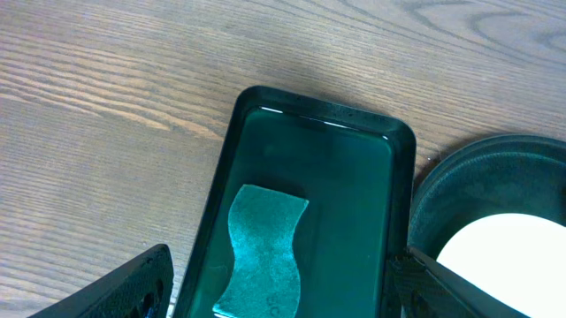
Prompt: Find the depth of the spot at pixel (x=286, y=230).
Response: 26.6 cm

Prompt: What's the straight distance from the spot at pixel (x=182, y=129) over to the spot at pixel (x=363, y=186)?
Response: 20.9 cm

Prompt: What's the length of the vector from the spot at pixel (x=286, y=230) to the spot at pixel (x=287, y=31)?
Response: 25.3 cm

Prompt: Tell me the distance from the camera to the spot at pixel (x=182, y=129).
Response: 31.6 cm

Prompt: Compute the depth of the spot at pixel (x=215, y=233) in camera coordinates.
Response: 28.3 cm

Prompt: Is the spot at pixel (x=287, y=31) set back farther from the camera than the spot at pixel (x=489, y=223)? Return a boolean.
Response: true

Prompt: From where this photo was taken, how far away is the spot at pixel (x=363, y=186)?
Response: 31.4 cm

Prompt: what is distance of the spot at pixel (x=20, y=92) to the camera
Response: 31.0 cm

